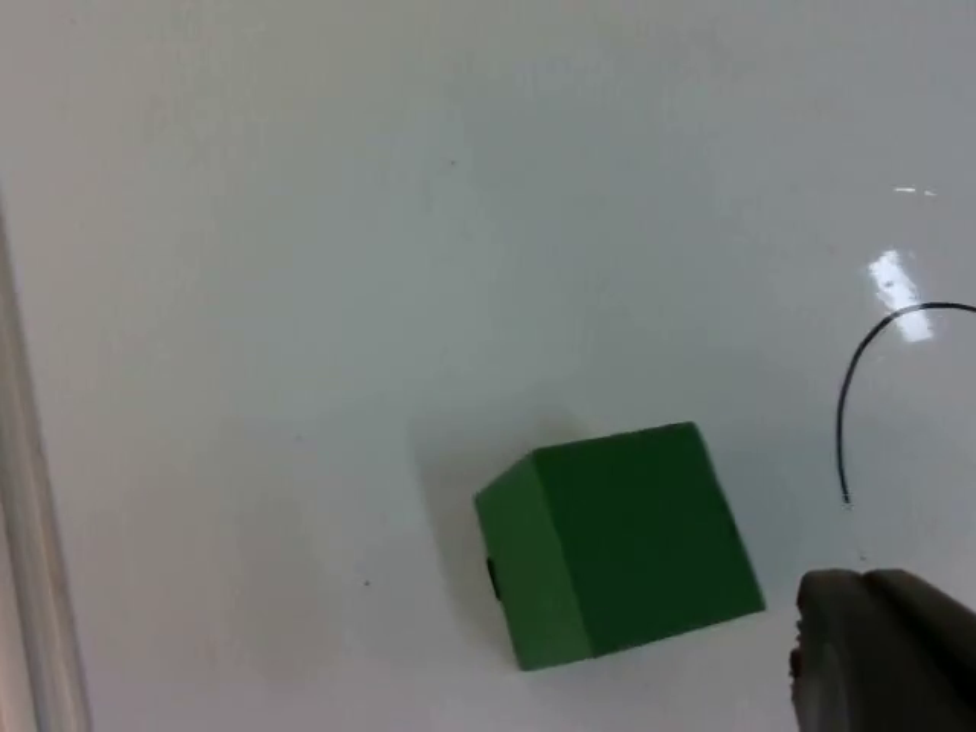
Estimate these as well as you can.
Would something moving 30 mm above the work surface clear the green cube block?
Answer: No
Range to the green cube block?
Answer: 218 mm
